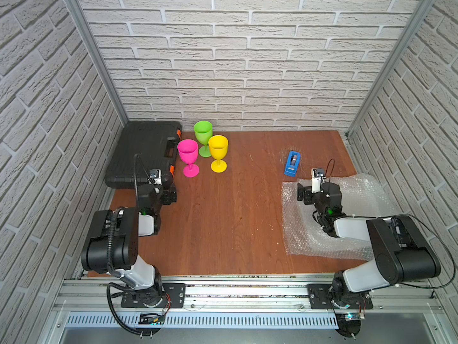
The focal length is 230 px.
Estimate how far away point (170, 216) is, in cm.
92.7
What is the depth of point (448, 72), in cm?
70.7
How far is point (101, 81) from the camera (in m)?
0.992
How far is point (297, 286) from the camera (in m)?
0.789
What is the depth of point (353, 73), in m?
1.004
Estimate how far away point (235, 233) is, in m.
0.895
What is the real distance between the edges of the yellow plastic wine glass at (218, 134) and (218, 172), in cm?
19.3
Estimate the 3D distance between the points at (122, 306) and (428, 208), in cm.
105.7
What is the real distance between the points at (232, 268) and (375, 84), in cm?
97.7
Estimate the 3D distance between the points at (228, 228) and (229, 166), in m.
0.303
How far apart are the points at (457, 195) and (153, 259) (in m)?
0.993
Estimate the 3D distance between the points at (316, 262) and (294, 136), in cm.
62.1
